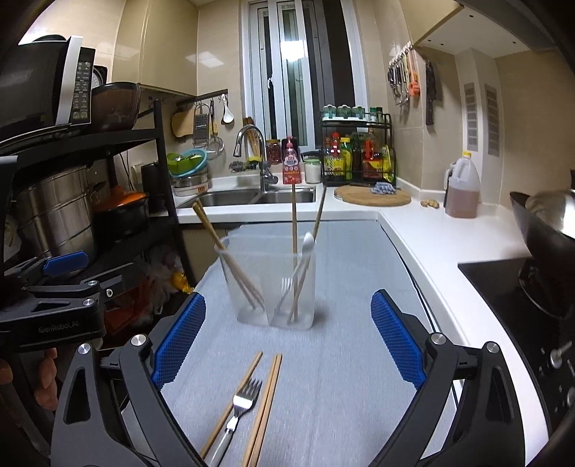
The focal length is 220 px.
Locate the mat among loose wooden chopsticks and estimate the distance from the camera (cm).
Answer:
(268, 402), 22.8 cm

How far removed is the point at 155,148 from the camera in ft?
3.64

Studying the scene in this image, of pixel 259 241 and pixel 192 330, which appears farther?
pixel 259 241

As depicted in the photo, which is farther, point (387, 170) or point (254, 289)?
point (387, 170)

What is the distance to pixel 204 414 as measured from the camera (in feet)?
0.67

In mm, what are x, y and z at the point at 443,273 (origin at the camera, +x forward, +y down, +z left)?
(365, 78, -321)

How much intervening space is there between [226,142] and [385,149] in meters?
0.95

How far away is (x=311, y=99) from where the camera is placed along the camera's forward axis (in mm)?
1194

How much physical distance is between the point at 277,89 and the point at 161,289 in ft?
4.40

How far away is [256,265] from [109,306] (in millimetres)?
668

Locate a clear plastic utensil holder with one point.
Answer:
[270, 287]

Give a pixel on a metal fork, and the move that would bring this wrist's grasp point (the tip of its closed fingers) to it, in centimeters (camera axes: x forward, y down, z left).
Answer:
[244, 399], offset (10.0, 18.2, 5.7)

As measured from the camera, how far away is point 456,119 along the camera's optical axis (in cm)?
62.7

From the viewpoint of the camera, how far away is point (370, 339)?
31.6 centimetres

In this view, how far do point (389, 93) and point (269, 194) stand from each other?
3.022ft

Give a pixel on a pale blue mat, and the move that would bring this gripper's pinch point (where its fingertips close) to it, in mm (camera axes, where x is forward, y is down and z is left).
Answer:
(341, 377), offset (129, 165, -76)

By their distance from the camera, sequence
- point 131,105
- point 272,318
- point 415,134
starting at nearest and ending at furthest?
point 272,318
point 131,105
point 415,134

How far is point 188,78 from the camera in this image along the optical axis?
1.02 metres

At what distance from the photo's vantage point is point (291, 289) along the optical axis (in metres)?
0.34

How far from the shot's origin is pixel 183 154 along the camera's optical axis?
1268mm

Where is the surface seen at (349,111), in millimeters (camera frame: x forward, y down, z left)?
(1006, -655, -328)
